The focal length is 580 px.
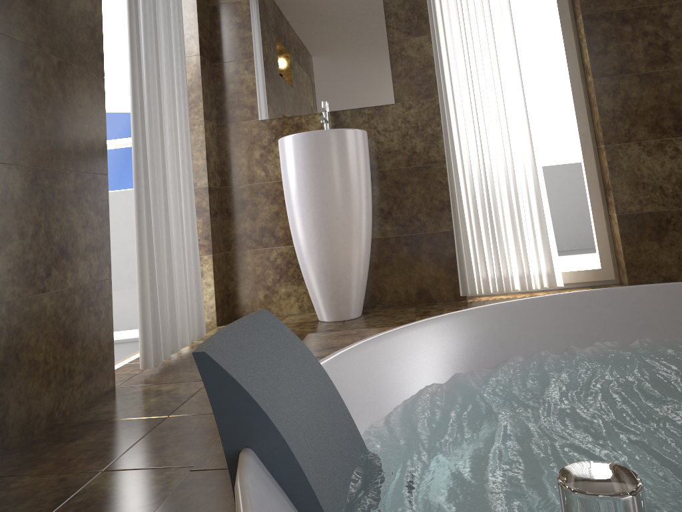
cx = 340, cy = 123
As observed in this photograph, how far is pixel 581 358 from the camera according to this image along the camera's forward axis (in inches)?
55.4

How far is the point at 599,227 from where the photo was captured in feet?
9.95

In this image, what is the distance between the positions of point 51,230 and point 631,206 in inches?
104

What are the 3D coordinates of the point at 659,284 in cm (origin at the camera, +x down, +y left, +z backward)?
(46, -90, -163)

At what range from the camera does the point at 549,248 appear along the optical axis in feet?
9.50

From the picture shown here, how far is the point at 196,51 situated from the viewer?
10.3 feet

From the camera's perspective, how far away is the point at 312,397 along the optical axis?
0.93 meters

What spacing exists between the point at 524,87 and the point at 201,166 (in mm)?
1772

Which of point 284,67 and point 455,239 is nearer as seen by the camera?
point 455,239

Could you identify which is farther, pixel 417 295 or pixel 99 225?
pixel 417 295

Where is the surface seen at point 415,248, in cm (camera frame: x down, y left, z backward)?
(66, -40, -304)

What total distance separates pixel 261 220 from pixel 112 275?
31.4 inches

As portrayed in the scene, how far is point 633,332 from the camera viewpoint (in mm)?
1553

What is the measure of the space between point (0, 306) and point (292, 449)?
42.5 inches

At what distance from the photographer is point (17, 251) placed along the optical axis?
1.54 metres

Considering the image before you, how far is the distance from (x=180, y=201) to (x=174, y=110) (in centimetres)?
41

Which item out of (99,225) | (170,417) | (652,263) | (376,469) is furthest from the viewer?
(652,263)

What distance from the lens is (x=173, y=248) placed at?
241 centimetres

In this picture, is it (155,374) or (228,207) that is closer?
(155,374)

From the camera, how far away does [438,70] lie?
3.12 m

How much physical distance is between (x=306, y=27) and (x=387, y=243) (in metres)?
1.28

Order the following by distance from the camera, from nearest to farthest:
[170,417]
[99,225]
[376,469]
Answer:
1. [376,469]
2. [170,417]
3. [99,225]

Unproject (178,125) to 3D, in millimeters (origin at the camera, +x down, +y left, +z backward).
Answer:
(7, 746, -2638)
